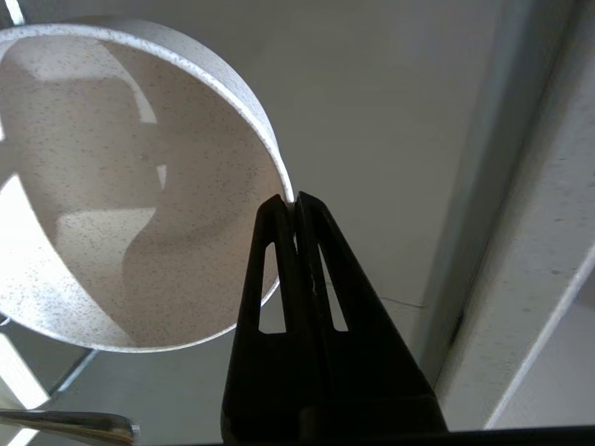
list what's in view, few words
speckled bowl, black gripper fingers, metal utensil-like object, pale surfaces
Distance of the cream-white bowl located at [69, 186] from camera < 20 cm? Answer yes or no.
Yes.
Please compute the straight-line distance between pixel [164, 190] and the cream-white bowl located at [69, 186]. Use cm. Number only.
3.8
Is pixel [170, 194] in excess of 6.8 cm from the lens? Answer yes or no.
Yes.
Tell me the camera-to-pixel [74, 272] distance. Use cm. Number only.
15.6
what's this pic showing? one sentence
A wrist or gripper camera view of black gripper fingers at the edge of a pale speckled bowl, with a shiny metal object at the lower left and pale grey surfaces around.
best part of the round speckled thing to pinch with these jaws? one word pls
Rim
